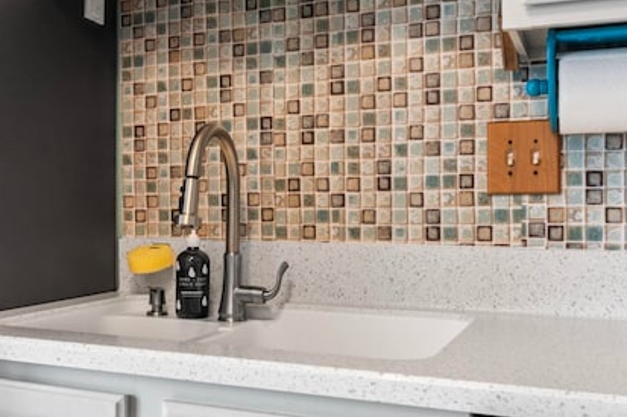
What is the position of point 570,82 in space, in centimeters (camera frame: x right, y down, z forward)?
(43, -21, 134)

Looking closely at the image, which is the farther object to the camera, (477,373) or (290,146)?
(290,146)

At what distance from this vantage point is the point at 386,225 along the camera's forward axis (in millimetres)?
1592

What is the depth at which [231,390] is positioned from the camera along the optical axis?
1.07 metres

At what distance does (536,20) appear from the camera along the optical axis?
1.18m

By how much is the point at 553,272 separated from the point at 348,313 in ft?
1.27

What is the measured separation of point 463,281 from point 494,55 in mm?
436

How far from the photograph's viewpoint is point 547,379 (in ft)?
3.07

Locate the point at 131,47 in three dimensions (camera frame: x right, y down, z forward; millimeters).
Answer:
(-432, -382, 1813)

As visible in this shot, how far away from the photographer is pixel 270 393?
1047 mm

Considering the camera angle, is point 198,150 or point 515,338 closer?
point 515,338

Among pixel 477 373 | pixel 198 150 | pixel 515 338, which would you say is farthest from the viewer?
pixel 198 150

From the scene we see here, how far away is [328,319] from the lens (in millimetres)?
1550

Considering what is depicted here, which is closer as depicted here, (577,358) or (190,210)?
(577,358)

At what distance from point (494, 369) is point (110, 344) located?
1.77 feet

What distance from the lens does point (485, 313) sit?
4.92ft

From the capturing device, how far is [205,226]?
1753mm

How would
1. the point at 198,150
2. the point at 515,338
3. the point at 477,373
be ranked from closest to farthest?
the point at 477,373, the point at 515,338, the point at 198,150

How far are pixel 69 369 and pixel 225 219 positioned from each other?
555mm

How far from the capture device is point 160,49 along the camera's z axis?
5.84 feet

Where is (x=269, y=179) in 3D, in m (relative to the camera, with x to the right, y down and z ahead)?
(-0.10, -0.06, 1.68)

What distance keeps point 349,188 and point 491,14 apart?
17.2 inches

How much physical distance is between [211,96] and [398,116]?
43 cm
